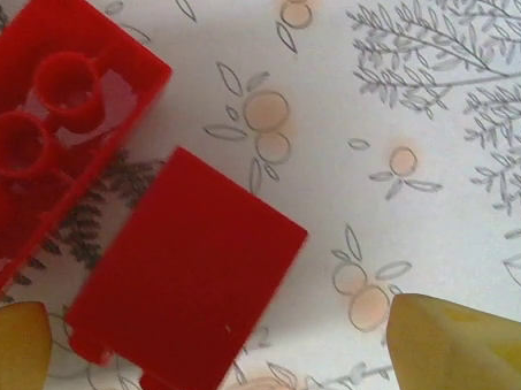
Operator: If a scanner swept across the photo starting from its right edge, which would it reach first, the upturned red lego at (12, 180) or the smooth-faced red lego at (189, 266)?
Robot: the smooth-faced red lego
Operator: To centre the upturned red lego at (12, 180) in view, should the wrist camera pan right or left?
Robot: left
